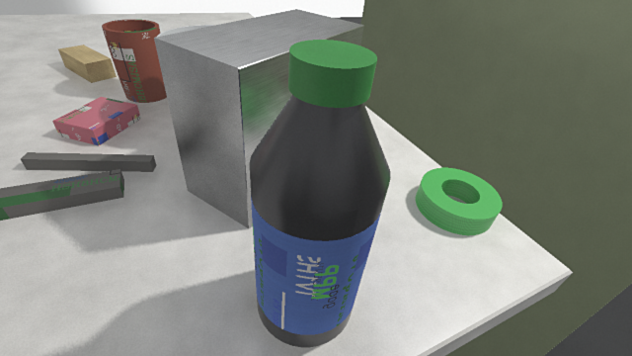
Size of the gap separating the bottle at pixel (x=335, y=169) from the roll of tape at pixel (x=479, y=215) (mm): 98 mm
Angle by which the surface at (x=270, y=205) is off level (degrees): 90 degrees
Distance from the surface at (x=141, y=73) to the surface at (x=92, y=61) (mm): 103 mm
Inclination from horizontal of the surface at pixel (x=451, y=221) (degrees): 90 degrees
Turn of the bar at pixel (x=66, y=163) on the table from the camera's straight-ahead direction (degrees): 81 degrees
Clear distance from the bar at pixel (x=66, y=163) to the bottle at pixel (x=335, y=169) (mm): 153 mm
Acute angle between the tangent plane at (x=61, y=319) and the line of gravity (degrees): 90 degrees
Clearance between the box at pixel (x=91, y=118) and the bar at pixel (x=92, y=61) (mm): 90 mm
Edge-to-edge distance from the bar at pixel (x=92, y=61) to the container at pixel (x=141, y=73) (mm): 48 mm
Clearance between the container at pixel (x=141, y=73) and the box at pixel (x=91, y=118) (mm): 31 mm
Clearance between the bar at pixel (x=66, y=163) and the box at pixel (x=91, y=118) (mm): 29 mm
